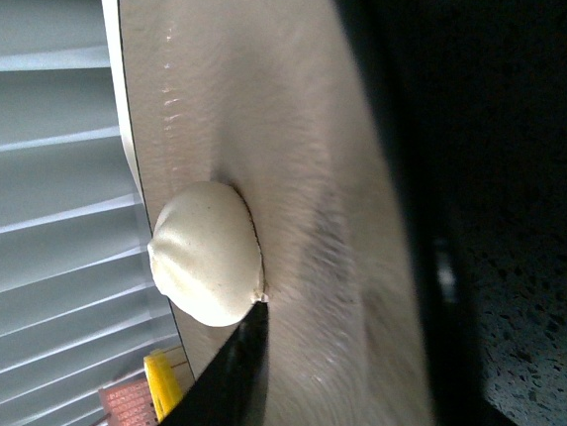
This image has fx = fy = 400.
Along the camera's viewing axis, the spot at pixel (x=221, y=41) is 5 in out.
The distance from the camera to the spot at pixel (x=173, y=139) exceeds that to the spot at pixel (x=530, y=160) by 4 in.
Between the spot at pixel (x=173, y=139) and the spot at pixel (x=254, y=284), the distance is 4 in.
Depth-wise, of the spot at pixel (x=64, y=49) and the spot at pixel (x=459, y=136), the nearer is the spot at pixel (x=459, y=136).
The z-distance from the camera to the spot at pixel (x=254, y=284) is 5 in.
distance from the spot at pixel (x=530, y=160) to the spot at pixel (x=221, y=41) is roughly 4 in
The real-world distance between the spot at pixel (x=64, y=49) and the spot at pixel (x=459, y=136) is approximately 22 in.
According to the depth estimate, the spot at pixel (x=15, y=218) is 25 in from the camera.
